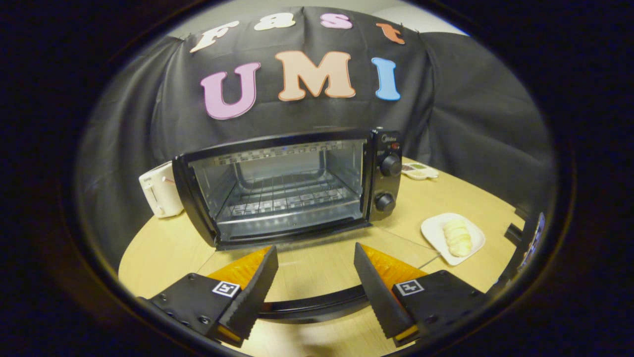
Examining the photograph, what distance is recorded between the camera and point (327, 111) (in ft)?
2.199

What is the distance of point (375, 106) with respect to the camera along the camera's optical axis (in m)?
0.701

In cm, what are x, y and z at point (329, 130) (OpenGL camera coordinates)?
(1.2, 8.2, -20.0)

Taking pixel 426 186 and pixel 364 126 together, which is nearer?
pixel 426 186

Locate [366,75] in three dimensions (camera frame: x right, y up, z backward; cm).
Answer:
(23.0, 63.2, -60.7)

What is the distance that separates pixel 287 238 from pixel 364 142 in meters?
0.205

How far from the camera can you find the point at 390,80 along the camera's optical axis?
63.8 cm

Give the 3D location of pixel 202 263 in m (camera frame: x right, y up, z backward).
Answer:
(-0.222, -0.168, -0.209)

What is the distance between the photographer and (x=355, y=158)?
0.262m

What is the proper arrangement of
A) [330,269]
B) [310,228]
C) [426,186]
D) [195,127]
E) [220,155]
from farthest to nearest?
[195,127] → [426,186] → [310,228] → [330,269] → [220,155]

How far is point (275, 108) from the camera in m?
0.617

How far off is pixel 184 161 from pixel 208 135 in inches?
24.60

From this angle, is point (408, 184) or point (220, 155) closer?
point (220, 155)

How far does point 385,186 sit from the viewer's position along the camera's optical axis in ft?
0.868

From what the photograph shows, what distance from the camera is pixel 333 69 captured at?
570 millimetres

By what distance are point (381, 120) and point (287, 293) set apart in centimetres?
87.9

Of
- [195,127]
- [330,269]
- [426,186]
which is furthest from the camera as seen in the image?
[195,127]

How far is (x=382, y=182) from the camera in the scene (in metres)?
0.260

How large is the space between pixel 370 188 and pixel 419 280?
0.694ft

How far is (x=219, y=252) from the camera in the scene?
244 millimetres

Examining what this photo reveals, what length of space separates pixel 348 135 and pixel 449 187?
47.0cm

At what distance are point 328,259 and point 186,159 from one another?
0.268 m

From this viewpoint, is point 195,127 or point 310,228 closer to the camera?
point 310,228
